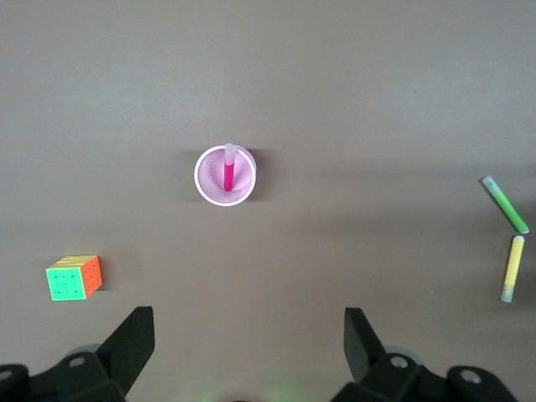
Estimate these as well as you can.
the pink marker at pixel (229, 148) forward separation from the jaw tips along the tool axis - 31 centimeters
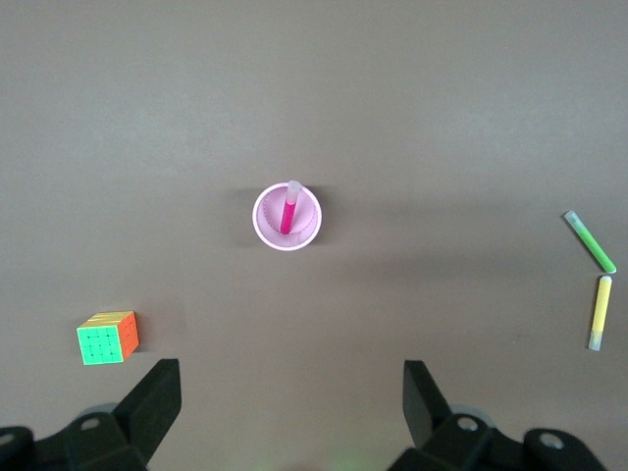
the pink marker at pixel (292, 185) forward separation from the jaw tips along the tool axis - 33 centimeters
